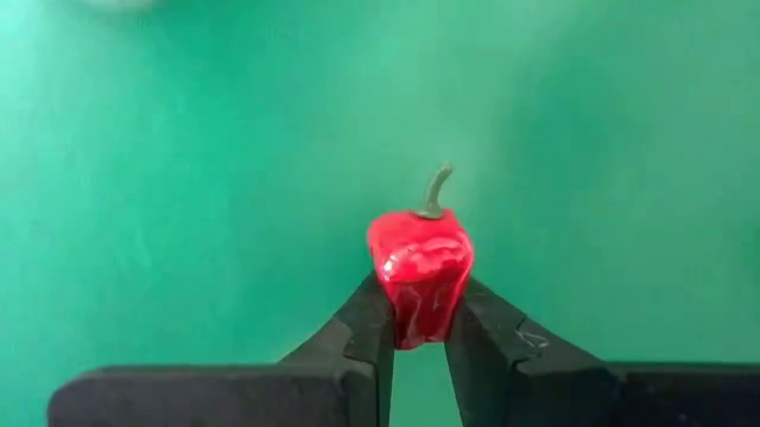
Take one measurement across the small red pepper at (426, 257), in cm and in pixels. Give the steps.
Real span ≈ 2.3 cm
Opposite edges: (376, 271), (471, 246)
Apparent span = sqrt((471 - 376)^2 + (271 - 246)^2) = 98 px
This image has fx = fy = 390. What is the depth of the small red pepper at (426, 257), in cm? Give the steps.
Distance from the camera = focal length * real span / apparent span = 390 * 2.3 / 98 = 9.2 cm
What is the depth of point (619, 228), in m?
0.149
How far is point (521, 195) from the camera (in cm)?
14.8
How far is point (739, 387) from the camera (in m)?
0.035
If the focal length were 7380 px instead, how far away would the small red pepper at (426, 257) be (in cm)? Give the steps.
Distance from the camera = focal length * real span / apparent span = 7380 * 2.3 / 98 = 173.2 cm
